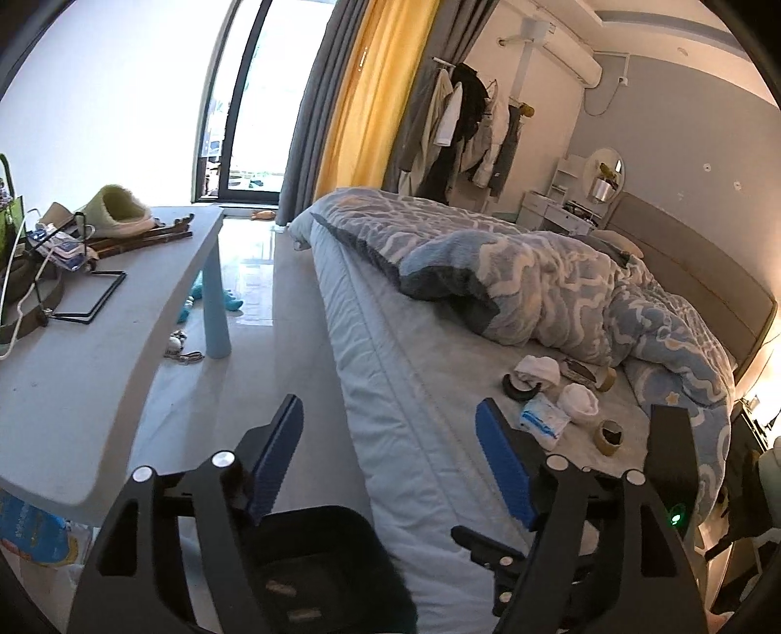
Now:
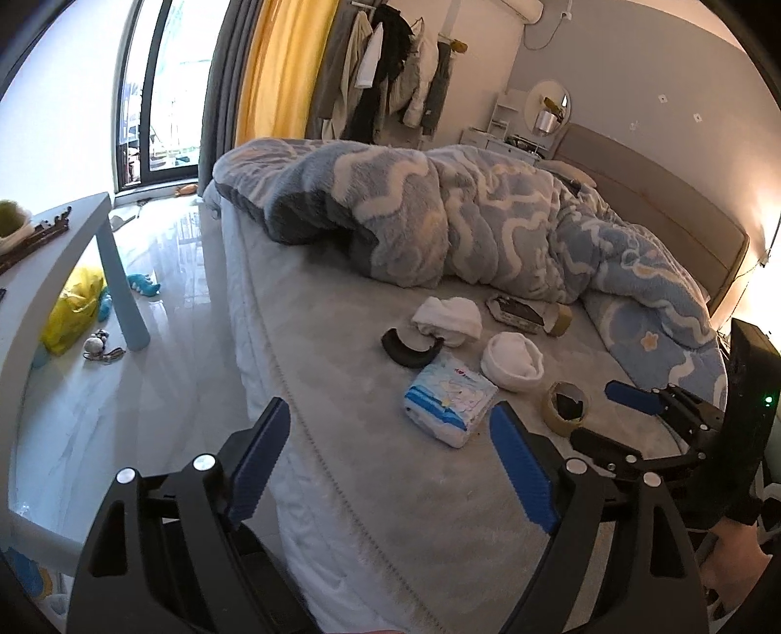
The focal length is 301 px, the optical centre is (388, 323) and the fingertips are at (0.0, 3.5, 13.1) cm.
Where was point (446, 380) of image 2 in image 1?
[543, 409]
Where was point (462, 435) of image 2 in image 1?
[553, 442]
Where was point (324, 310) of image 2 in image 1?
[457, 356]
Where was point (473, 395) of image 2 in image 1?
[558, 420]
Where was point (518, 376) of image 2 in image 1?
[583, 412]
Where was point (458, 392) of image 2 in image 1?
[550, 417]
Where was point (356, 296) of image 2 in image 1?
[476, 348]
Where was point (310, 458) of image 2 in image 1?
[459, 454]
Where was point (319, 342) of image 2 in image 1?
[457, 377]
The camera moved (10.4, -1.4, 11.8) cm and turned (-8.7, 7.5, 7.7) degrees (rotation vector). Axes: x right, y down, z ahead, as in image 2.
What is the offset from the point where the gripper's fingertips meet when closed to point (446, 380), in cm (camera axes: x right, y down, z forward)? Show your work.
Same point in image 1: (543, 409)
Lens distortion: too large to triangulate
Estimated depth ~ 22.5 cm
Right of the camera ~ 4.5 cm
Down from the camera ~ 4.4 cm
Offset = (right, down, depth) - fingertips = (4.5, 4.4, 22.5) - (0.0, 3.5, 13.1) = (4.5, 0.9, 9.4) cm
Between the fingers? no
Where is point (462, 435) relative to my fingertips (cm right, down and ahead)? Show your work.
Same point in image 1: (553, 442)
Lens distortion: too large to triangulate
Estimated depth ~ 19.0 cm
Right of the camera ~ 5.0 cm
Down from the camera ~ 7.6 cm
Offset = (right, down, depth) - fingertips = (5.0, 7.6, 19.0) - (0.0, 3.5, 13.1) = (5.0, 4.1, 5.9) cm
Between the fingers? no
